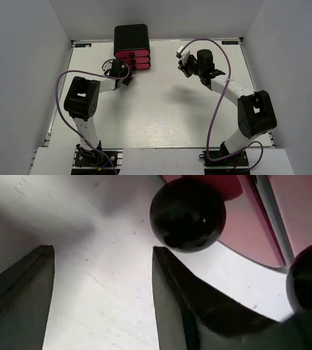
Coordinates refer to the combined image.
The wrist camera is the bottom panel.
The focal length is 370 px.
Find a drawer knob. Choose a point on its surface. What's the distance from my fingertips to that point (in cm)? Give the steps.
Where the fingertips would meet: pixel (101, 254), depth ≈ 14.9 cm
Drawer knob: pixel (187, 214), depth ≈ 13.5 cm
Forward = object depth − fingertip depth = 13.5 − 14.9 = -1.4 cm
Right of the fingertips ≈ 3.2 cm
Down from the fingertips ≈ -1.6 cm
Straight-line distance = √(forward² + right² + down²) = √((-1.4)² + 3.2² + (-1.6)²) = 3.8 cm
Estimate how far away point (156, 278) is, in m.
0.129
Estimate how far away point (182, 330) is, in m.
0.079
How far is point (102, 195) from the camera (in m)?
0.163
